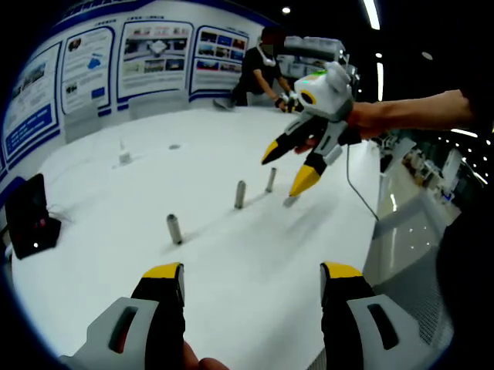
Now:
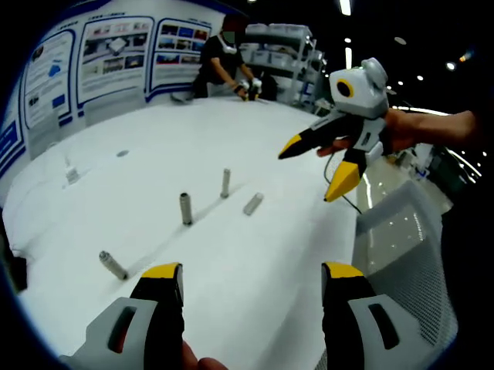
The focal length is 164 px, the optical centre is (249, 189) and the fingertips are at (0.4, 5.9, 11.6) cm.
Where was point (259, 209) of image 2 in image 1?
[294, 206]
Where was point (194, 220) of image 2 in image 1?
[244, 205]
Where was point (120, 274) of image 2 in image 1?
[177, 238]
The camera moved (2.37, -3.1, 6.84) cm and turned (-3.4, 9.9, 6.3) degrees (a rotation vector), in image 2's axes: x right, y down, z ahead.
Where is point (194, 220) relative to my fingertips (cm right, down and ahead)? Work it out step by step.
Same point in image 1: (244, 205)
Lens distortion: too large to triangulate
Depth by eye ≈ 24.8 cm
Right of the camera ≈ -8.8 cm
Down from the camera ≈ 4.9 cm
From the fingertips = (right, down, depth) - fingertips = (-8.8, 4.9, 24.8) - (0.4, 5.9, 11.6) = (-9.2, -1.0, 13.2) cm
Between the fingers? no
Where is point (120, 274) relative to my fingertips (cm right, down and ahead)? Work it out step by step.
Same point in image 1: (177, 238)
Lens distortion: too large to triangulate
Depth by eye ≈ 13.2 cm
Right of the camera ≈ -15.6 cm
Down from the camera ≈ 10.3 cm
From the fingertips = (right, down, depth) - fingertips = (-15.6, 10.3, 13.2) - (0.4, 5.9, 11.6) = (-16.0, 4.4, 1.6) cm
Between the fingers? no
